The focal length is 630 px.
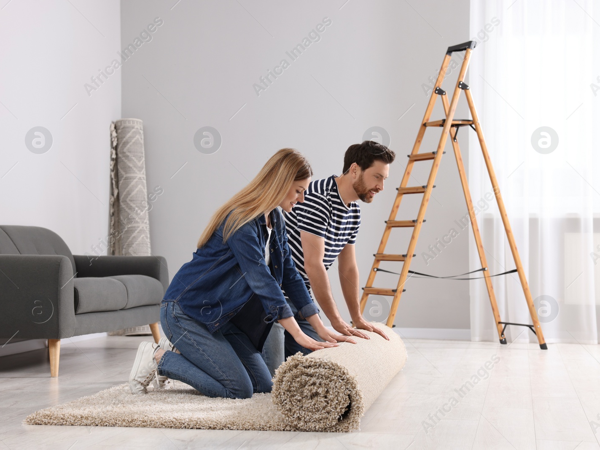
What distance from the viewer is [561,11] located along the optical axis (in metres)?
4.35

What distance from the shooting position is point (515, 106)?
174 inches

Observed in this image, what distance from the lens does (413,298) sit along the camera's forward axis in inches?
182

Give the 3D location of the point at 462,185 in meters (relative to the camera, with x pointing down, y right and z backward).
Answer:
(-0.27, 1.10, -4.28)

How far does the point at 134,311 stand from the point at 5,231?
0.83 m

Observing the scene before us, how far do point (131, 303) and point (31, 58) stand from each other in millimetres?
1766

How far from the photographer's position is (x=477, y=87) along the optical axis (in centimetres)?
448

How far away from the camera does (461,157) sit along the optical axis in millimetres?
4554

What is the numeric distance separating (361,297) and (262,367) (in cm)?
159

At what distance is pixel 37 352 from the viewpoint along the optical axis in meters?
3.83

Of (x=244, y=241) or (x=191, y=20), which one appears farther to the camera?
(x=191, y=20)

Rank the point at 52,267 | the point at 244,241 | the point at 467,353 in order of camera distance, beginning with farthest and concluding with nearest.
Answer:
the point at 467,353 > the point at 52,267 > the point at 244,241

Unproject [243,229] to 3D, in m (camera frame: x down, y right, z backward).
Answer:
(0.02, -0.19, -2.13)

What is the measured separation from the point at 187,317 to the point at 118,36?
364 cm

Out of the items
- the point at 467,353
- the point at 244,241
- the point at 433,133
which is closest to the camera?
the point at 244,241

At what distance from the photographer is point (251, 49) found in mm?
4980

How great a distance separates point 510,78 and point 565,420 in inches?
117

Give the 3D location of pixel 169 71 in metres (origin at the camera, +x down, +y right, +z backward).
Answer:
(-1.25, -1.07, -5.13)

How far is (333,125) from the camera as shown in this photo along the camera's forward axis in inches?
190

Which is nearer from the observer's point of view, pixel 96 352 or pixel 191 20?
pixel 96 352

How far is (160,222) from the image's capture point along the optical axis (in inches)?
200

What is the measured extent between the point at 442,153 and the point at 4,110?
2666 mm

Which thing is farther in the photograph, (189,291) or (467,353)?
(467,353)
